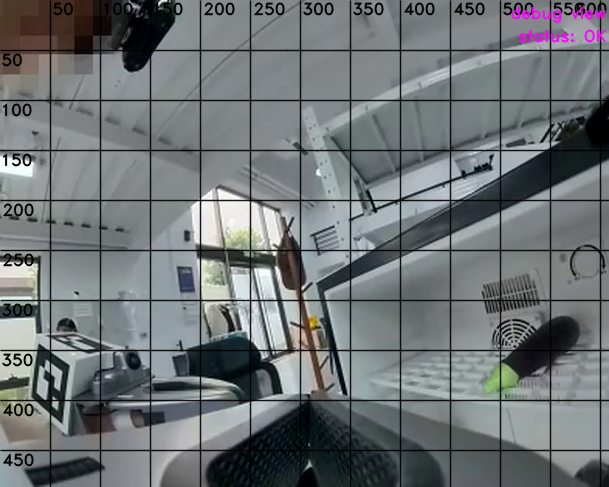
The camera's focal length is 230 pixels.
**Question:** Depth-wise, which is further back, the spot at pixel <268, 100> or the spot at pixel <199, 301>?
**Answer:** the spot at pixel <199, 301>

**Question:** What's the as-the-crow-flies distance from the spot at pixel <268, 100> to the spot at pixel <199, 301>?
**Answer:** 3.17 m

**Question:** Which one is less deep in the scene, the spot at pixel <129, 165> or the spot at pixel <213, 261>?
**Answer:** the spot at pixel <129, 165>

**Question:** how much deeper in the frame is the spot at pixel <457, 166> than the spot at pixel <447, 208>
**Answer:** 4.84 m

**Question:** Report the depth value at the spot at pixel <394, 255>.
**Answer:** 0.23 m

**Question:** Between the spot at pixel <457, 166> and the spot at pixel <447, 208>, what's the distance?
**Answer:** 6.30 m

